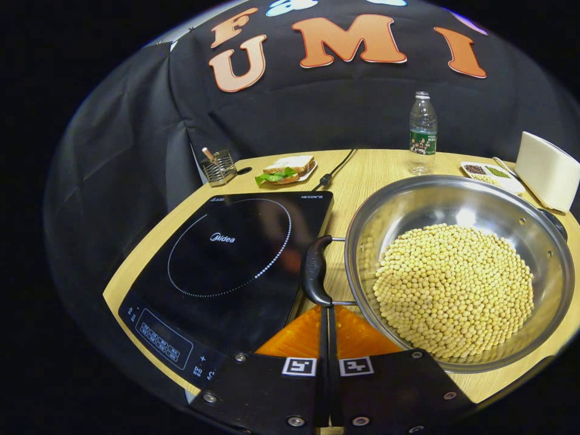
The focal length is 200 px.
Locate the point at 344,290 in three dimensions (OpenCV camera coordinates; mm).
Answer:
(57, 92, 193)

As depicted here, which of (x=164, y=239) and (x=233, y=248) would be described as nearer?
(x=233, y=248)

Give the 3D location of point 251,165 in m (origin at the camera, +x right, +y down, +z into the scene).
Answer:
(-0.132, -0.192, 0.612)

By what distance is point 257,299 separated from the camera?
161mm

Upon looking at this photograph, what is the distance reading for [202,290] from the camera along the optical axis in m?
0.182

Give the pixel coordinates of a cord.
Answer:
(326,180)

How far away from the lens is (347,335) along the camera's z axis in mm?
88

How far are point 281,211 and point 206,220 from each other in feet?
0.431

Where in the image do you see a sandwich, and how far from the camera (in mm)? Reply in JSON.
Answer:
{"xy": [287, 168], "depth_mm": 400}

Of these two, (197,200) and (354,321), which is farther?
(197,200)

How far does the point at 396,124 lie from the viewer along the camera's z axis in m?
0.488

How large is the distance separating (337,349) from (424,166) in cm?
41.8

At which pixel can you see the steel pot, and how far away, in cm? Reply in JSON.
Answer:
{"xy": [461, 268], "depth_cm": 15.1}

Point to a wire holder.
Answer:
[216,167]

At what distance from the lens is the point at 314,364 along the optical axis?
5.9cm

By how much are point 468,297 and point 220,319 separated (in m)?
0.252

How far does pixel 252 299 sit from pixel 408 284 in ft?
0.522

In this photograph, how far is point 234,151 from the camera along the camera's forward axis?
80.1cm

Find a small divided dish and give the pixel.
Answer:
[490, 174]

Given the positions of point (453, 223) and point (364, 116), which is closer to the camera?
point (453, 223)

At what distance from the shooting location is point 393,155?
1.537 feet

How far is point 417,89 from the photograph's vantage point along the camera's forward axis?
37.1 cm

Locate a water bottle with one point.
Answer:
(422, 132)
